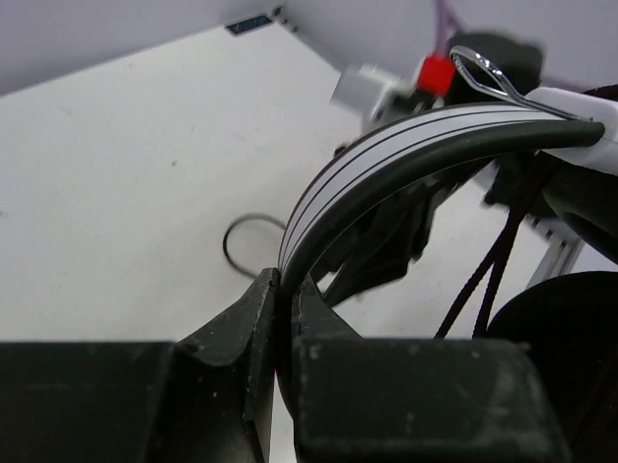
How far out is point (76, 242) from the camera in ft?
1.446

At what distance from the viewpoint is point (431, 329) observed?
1.683 feet

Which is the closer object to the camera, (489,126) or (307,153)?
(489,126)

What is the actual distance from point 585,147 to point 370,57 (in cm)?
73.5

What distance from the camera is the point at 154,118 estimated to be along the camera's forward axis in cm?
56.5

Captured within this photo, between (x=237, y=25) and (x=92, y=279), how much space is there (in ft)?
1.821

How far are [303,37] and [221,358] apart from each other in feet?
2.758

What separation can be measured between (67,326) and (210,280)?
15.5cm

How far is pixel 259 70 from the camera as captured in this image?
2.250 feet

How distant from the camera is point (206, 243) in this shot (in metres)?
0.487

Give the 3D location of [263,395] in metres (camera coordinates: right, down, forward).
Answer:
(-0.010, 0.038, 0.088)

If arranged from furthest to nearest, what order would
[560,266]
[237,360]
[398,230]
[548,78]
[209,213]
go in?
1. [560,266]
2. [548,78]
3. [209,213]
4. [398,230]
5. [237,360]

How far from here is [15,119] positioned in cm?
49.9

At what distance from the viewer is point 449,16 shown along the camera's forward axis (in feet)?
2.094

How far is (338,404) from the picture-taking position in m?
0.031

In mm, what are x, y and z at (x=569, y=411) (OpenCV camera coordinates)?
(105, 73, 156)

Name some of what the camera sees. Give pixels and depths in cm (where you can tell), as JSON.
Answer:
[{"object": "white-and-black band", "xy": [408, 144]}, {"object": "black earcup", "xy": [571, 336], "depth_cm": 16.6}]

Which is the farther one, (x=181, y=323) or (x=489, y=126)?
(x=181, y=323)
